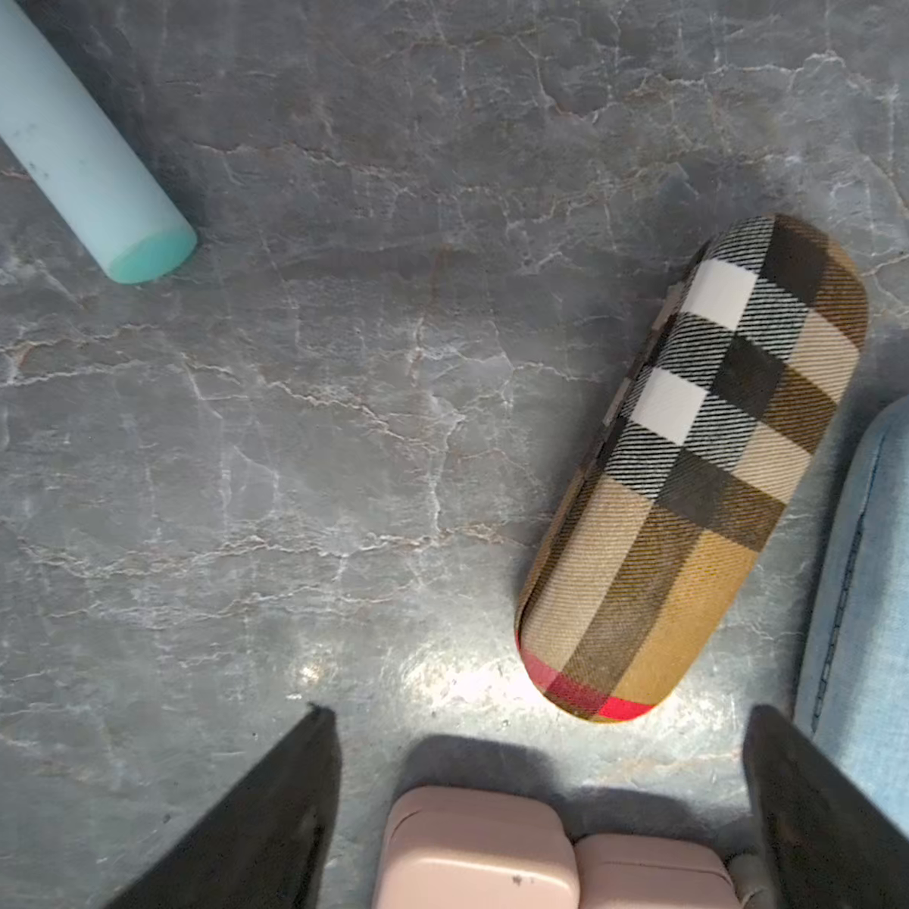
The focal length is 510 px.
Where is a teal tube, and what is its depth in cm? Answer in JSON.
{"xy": [57, 142], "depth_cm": 13.0}
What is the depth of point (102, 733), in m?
0.181
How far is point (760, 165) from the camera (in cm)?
17.3
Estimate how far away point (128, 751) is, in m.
0.183
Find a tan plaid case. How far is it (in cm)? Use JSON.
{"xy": [693, 471], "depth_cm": 14.7}
